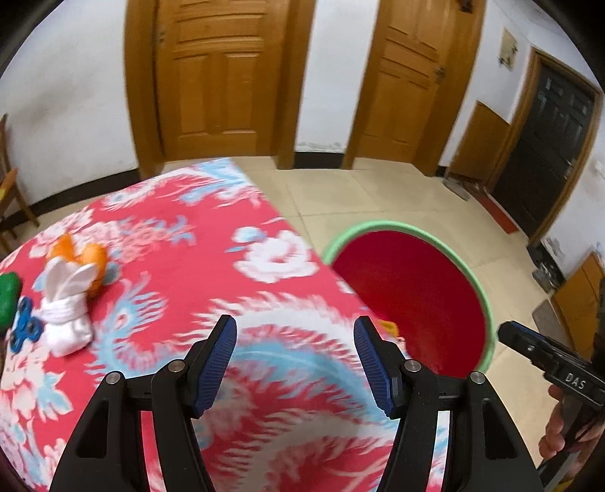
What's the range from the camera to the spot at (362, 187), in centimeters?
141.4 centimeters from the camera.
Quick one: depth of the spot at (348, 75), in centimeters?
Estimated at 102.2 centimeters.
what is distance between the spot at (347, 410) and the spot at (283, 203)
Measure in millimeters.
They're about 1138 millimeters apart.
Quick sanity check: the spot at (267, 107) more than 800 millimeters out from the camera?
yes
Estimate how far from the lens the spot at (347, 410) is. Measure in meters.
0.134 meters from the camera.
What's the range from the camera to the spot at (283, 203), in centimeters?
It's 119.7 centimeters away.
